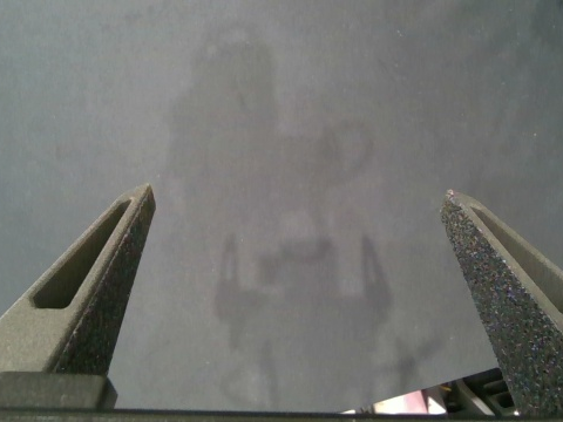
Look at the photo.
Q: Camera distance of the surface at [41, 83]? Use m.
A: 0.306 m.
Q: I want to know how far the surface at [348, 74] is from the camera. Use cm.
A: 30.0 cm.
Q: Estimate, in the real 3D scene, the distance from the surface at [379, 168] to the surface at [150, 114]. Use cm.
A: 18.7 cm.
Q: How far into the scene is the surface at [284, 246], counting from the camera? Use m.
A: 0.297 m.
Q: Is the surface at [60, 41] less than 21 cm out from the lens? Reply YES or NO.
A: NO.
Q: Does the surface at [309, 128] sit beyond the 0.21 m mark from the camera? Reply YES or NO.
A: YES.
